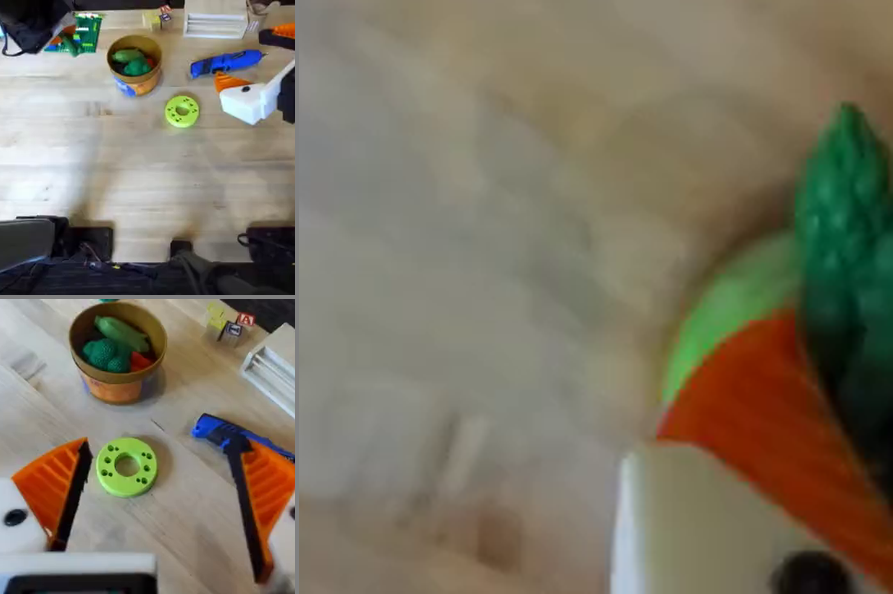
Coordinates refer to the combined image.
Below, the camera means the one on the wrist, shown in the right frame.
Please report the distance between the lens and the point at (390, 408). Around 14.2 inches.
Depth reading at the point at (387, 220)? Maybe 14.1 inches.
Quick one: depth of the point at (582, 67)? It's 15.3 inches away.
How far is the point at (804, 445) from where the picture was taken? 5.6 inches from the camera.
From the camera's point of view, is the point at (637, 211) more than 31 inches away? Reply YES or NO. NO
Find the distance between the point at (458, 252) and the camera. Close to 14.6 inches.
